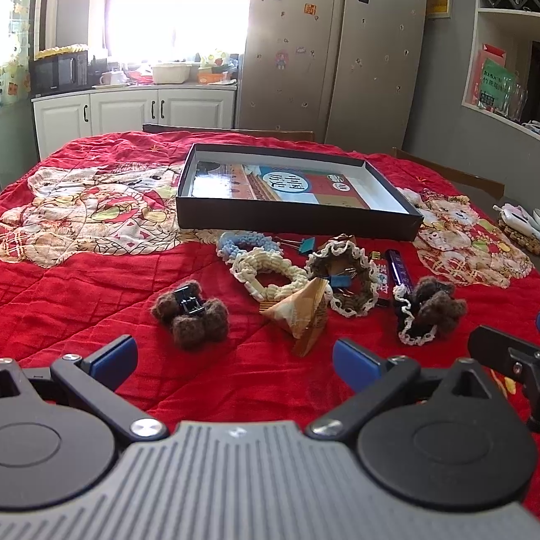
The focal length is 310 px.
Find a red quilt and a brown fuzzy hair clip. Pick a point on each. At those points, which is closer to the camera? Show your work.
Red quilt: at (65, 265), depth: about 28.8 cm
Brown fuzzy hair clip: at (194, 321), depth: about 21.6 cm
Depths: 21.6 < 28.8
Closer to the camera: brown fuzzy hair clip
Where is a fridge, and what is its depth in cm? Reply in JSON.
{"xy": [328, 68], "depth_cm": 124.1}
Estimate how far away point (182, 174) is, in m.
0.403
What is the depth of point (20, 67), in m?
1.407
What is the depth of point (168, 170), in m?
0.506
